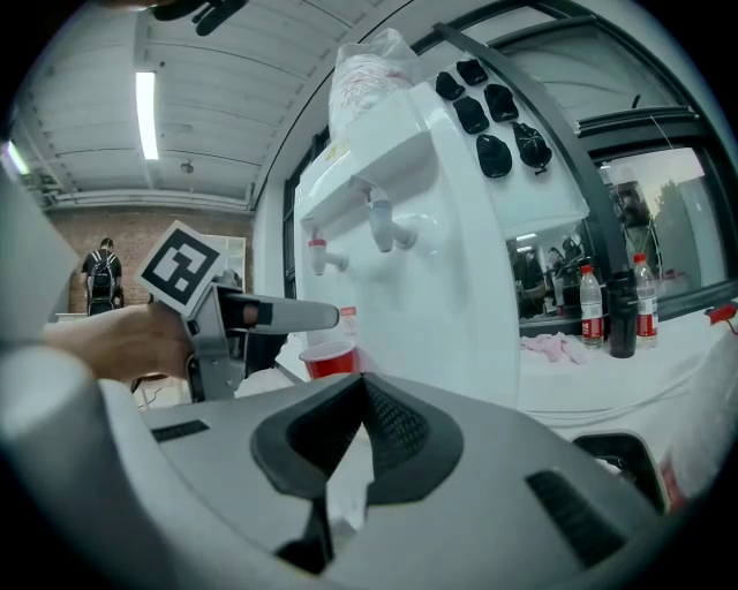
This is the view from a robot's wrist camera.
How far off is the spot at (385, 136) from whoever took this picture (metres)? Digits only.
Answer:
0.16
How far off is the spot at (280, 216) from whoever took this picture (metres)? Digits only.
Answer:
2.20
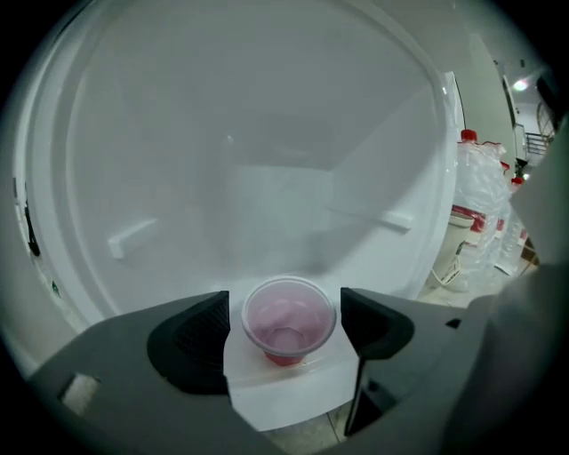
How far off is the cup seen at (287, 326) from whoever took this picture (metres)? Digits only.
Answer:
0.10
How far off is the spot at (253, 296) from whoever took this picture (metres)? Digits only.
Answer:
0.10
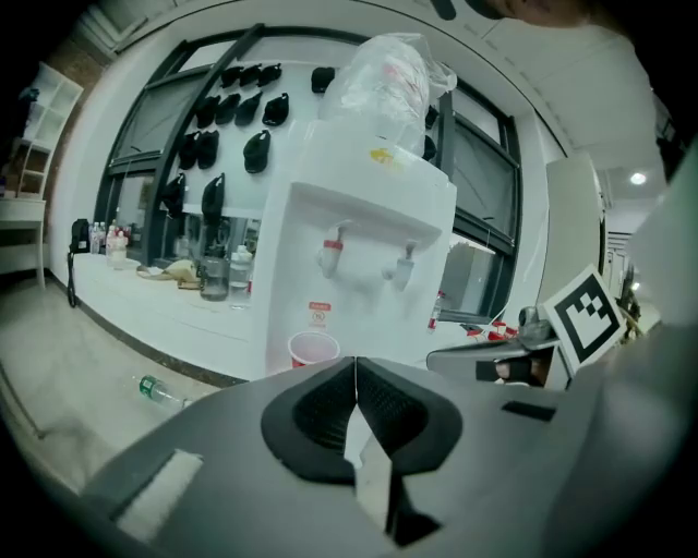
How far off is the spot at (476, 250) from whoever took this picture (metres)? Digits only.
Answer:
1.14
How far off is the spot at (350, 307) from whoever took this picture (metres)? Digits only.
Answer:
0.27
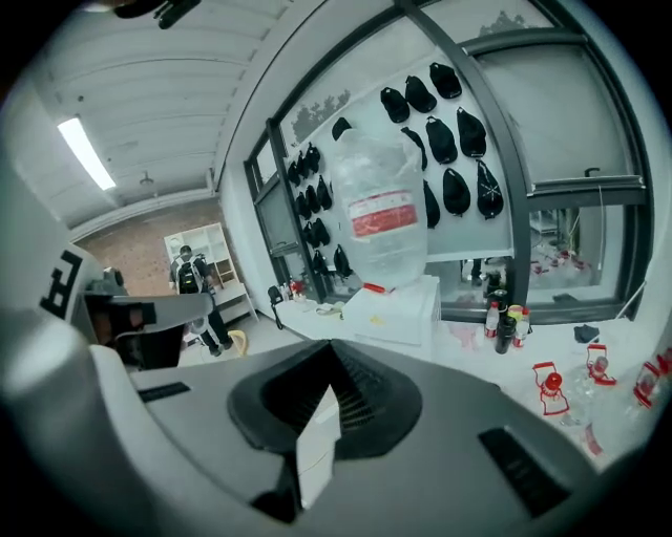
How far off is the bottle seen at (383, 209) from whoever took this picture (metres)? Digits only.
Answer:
0.40
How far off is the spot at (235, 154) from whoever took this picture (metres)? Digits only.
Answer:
1.80
